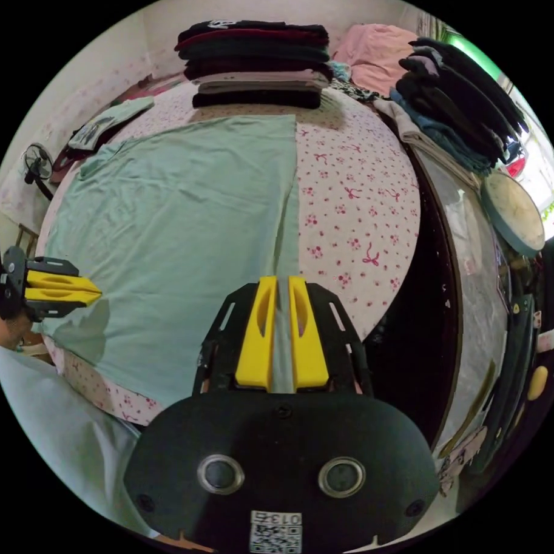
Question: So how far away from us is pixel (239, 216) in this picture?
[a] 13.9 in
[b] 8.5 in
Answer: b

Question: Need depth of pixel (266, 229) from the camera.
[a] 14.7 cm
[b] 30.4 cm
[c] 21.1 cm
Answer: c

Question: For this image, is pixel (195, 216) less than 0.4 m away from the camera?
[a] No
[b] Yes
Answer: b

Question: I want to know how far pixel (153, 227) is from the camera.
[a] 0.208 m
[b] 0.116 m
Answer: a

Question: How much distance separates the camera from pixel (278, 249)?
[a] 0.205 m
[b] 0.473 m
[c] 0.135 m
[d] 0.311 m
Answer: a

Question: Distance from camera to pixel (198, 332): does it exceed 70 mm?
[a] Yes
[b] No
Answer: a

